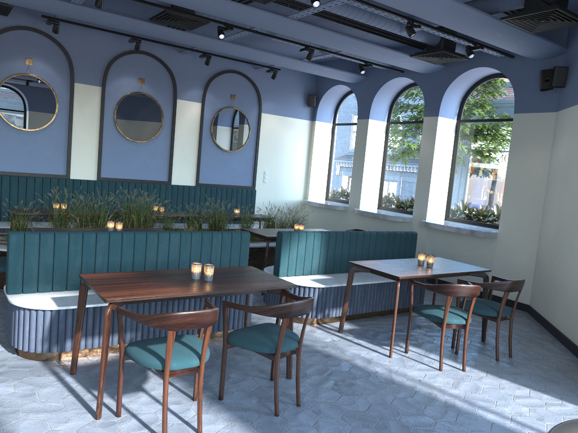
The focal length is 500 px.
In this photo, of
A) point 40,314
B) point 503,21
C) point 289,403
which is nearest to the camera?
point 289,403

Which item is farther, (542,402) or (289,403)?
(542,402)

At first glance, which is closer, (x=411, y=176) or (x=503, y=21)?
(x=503, y=21)

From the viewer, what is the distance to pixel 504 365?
468 centimetres

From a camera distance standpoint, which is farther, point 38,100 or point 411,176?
point 411,176

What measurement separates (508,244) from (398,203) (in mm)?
2643

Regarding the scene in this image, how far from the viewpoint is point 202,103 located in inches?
362

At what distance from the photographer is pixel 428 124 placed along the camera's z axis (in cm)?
821

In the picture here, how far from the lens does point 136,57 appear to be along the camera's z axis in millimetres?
8445

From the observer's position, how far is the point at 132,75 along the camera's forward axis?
8.44m

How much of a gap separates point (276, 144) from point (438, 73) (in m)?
3.57

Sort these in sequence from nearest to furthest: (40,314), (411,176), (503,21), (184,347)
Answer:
(184,347), (40,314), (503,21), (411,176)

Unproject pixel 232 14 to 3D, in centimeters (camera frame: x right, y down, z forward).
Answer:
(-67, -240, 592)

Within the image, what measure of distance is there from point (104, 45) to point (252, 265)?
434 centimetres

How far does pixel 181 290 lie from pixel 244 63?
7.09m

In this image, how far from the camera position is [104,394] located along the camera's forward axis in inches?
134

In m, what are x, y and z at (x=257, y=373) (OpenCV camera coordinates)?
(-0.25, 1.25, 3.99)

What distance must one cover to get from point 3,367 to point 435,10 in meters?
5.07

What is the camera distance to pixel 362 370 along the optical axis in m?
4.25

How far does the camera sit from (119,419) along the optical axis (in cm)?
312

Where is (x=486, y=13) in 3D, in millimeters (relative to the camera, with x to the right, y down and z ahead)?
(2115, -2169, 5350)

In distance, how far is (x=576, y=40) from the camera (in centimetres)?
607

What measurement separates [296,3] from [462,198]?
407 centimetres
